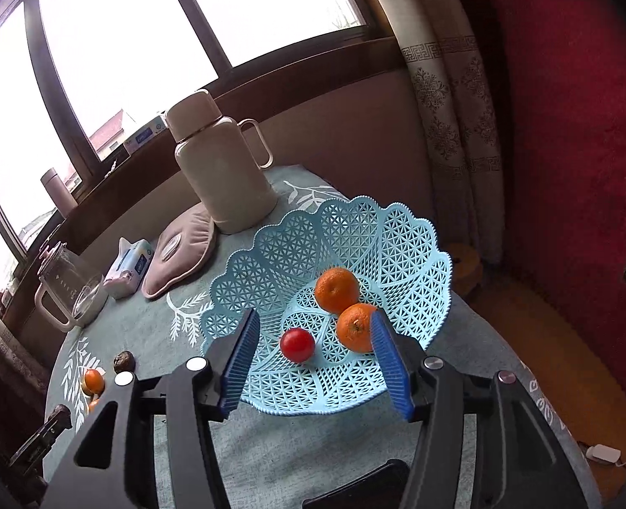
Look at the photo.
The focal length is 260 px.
(1) Find the distance between the spot at pixel [273, 413] and the camera.
Solution: Approx. 127mm
(2) Tell me if the small red tomato seen at [297, 344] is nearer to the camera than 89mm. Return a boolean.
Solution: False
(3) does the spot at pixel [169, 260] sit closer to the lens than the pale blue lattice basket seen at [403, 243] does
Return a boolean.
Solution: False
(4) Estimate, in the real 3D scene, the distance from the pale blue lattice basket seen at [403, 243] to the small red tomato seen at [297, 344].
Solution: Approx. 128mm
(5) Which sits further from the lens, the spot at pixel [96, 202] or the spot at pixel [416, 128]?
Solution: The spot at pixel [416, 128]
(6) please estimate depth for the spot at pixel [187, 136]
Solution: Approx. 334mm
